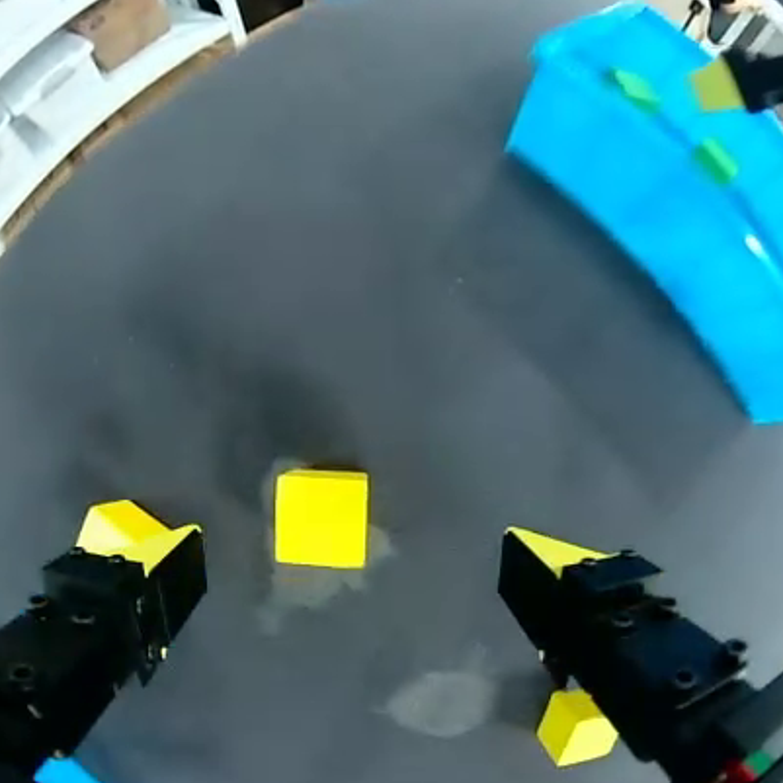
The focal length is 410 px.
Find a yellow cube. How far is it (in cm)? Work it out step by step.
Location: (321, 502)
Edges: (275, 517), (367, 519)
Size in pixels = √((367 − 275)² + (519 − 517)²) = 92 px
Real size ≈ 3.0 cm
Distance = focal length × real size / size in pixels = 410 × 3.0 / 92 = 13.4 cm
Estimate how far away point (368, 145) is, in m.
0.186
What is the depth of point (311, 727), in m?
0.142
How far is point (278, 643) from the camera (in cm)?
15.0
